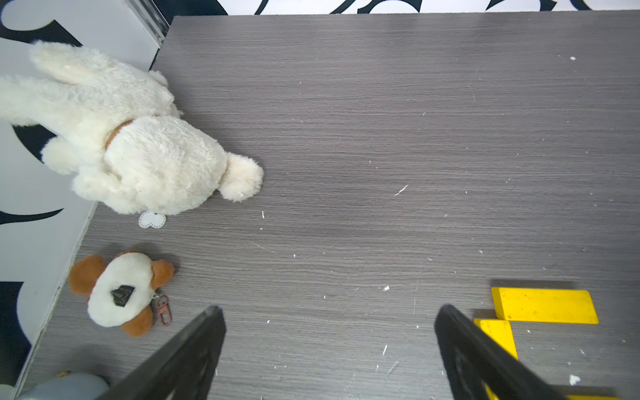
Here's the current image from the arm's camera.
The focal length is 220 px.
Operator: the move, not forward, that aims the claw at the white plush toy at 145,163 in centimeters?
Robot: 18.0 left / 1.3 up
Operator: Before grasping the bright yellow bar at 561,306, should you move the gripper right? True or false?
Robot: True.
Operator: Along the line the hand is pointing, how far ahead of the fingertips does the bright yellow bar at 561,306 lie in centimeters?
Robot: 9.6
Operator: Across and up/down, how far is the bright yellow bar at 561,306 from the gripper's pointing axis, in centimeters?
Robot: 24.8 right / 11.6 down
